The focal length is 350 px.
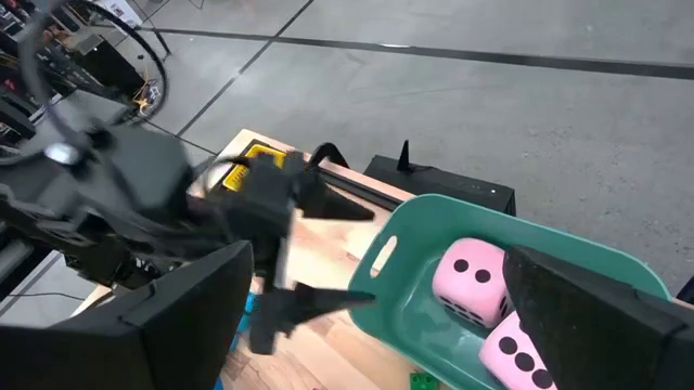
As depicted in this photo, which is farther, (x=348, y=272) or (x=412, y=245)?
(x=348, y=272)

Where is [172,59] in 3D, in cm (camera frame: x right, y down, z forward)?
(-200.1, -158.0, 401.6)

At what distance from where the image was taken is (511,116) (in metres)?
1.73

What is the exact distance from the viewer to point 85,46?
3449 mm

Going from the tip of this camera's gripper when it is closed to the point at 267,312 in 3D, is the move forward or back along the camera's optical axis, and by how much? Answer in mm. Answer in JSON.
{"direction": "forward", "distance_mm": 140}

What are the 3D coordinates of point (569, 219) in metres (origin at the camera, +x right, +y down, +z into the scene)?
(0.856, 0.088, 1.343)

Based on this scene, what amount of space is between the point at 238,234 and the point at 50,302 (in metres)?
2.62

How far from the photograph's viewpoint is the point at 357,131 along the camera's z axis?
6.865 ft

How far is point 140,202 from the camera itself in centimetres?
21.2

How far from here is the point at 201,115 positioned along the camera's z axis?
2.96 m

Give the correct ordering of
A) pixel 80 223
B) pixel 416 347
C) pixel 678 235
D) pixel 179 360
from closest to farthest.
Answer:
pixel 179 360 → pixel 80 223 → pixel 416 347 → pixel 678 235

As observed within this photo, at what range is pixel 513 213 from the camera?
1.00 meters

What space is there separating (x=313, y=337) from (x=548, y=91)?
69.06 inches

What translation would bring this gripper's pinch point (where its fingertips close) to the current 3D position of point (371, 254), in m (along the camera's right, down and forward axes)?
(0.019, 0.053, 0.326)

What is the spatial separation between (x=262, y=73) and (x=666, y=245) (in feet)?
9.23

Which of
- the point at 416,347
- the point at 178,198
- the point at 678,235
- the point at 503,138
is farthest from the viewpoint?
the point at 503,138

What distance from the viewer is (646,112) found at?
4.826 feet

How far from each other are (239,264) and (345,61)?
2701mm

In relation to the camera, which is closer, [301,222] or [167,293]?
[167,293]

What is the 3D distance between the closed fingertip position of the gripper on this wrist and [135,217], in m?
0.18

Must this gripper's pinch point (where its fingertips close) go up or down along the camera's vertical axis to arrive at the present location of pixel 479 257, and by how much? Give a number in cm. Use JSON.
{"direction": "down", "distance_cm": 5.3}

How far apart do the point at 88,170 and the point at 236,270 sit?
0.606 ft

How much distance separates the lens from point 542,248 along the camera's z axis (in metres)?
0.39

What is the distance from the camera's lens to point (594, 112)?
156.7cm

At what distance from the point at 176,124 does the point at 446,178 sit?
8.991 ft

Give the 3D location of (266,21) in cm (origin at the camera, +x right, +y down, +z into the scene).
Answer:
(-82.9, -179.7, 358.6)

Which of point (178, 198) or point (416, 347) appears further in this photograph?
point (416, 347)
